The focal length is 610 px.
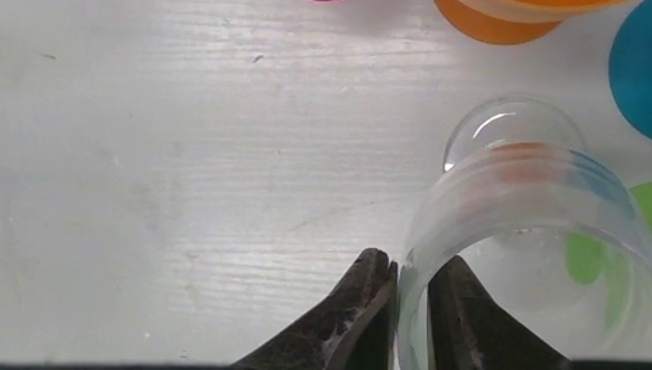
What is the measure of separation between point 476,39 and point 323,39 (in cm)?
7.4

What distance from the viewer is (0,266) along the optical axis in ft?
1.169

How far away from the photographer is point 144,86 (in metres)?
0.322

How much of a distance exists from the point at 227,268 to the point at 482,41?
17.4 cm

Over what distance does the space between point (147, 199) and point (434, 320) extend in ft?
0.829

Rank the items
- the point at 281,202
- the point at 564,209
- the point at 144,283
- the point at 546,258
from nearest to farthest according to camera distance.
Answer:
the point at 564,209 → the point at 546,258 → the point at 281,202 → the point at 144,283

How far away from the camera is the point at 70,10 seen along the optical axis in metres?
0.324

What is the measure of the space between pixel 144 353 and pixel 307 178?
13.5 centimetres

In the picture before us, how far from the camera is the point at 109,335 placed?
34.9 cm

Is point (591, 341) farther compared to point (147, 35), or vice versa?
point (147, 35)

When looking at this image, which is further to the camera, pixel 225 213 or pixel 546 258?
pixel 225 213

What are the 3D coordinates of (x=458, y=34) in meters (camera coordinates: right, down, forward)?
(0.064, -0.072, 0.283)

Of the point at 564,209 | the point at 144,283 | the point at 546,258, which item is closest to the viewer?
the point at 564,209

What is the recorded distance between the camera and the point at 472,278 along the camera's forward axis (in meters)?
0.116

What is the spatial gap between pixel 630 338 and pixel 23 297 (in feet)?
1.077

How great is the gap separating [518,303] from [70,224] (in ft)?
0.872

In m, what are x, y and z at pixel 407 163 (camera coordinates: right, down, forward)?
(0.042, -0.011, 0.298)

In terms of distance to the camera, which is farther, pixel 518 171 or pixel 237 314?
pixel 237 314

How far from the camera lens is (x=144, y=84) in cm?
32.1

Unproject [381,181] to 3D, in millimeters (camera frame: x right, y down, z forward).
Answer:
(29, -2, 303)

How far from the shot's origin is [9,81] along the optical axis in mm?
337

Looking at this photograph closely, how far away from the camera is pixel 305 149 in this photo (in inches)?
12.15

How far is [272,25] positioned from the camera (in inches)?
11.91
